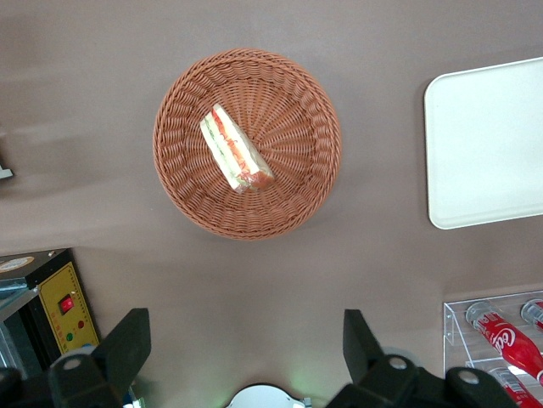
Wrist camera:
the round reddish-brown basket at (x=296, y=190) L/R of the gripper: right
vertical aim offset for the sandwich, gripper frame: up 79 millimeters
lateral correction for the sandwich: left
